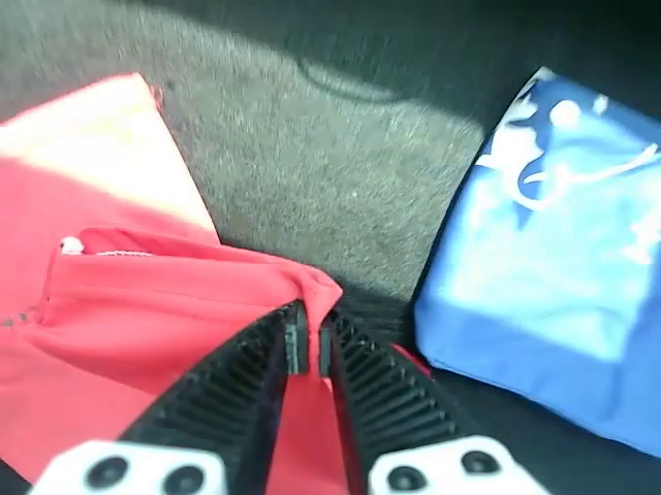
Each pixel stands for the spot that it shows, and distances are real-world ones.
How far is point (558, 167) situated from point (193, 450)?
0.21 metres

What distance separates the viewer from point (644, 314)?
24.6 cm

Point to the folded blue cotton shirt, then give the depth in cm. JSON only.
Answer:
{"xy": [558, 206], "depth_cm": 23.2}

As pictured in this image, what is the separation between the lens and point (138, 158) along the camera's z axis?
221 millimetres

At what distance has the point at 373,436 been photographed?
3.38 inches

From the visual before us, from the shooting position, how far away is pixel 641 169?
234mm

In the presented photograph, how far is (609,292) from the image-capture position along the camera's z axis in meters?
0.24

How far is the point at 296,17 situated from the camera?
0.23 meters

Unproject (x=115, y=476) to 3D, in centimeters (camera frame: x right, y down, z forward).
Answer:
(-3.2, 3.6, 7.2)

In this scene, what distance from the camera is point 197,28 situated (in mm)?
231

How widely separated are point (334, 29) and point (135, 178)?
12.1cm

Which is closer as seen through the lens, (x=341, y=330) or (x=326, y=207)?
(x=341, y=330)

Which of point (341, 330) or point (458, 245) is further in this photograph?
point (458, 245)

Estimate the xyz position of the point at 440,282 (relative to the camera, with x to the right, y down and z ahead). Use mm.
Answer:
(57, 20, 232)

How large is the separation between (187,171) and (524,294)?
0.18 m

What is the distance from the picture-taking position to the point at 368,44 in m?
0.24

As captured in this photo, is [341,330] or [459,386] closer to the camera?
[341,330]

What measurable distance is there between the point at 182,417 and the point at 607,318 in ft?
0.76
